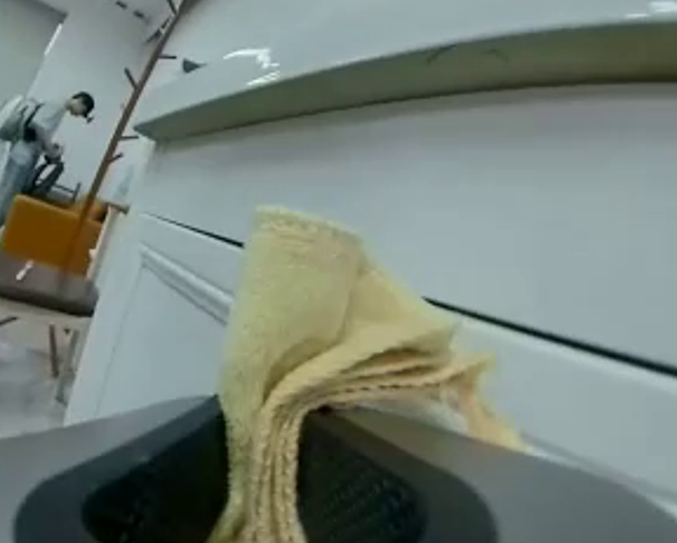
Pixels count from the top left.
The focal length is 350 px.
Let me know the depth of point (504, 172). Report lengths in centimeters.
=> 13.2 cm
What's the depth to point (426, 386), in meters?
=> 0.108 m
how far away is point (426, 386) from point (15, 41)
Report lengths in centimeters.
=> 450.1 cm
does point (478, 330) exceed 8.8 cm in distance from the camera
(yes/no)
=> yes
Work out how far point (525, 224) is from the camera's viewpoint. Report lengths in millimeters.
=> 124 mm
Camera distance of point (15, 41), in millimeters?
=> 2203 mm
